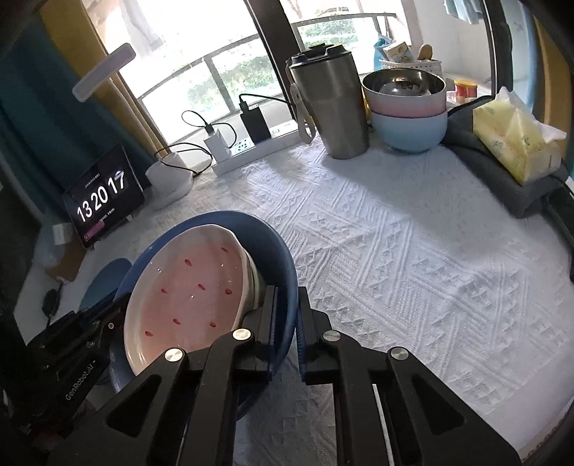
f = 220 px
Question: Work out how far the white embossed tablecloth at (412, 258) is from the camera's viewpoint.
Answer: Around 0.168 metres.

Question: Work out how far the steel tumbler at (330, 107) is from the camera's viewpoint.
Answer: Around 0.241 metres.

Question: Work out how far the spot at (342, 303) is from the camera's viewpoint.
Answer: Around 0.169 metres.

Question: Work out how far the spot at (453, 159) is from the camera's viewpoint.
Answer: Around 0.218 metres.

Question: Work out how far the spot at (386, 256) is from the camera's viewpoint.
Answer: Around 0.180 metres.

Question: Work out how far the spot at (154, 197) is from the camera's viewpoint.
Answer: Around 0.443 metres.

